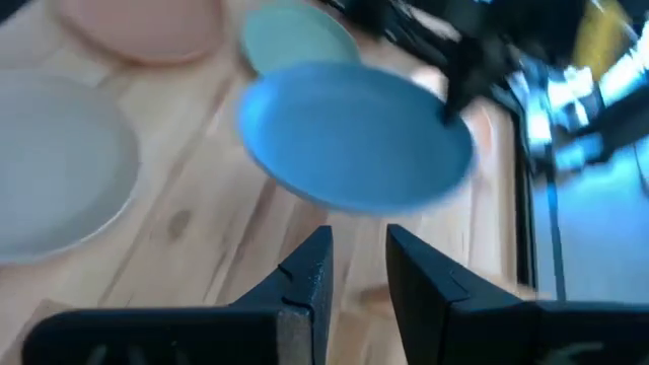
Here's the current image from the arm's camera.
**Quick one: fingertip distance to the blue plate at (354, 137) (inches)?**
around 7.5 inches

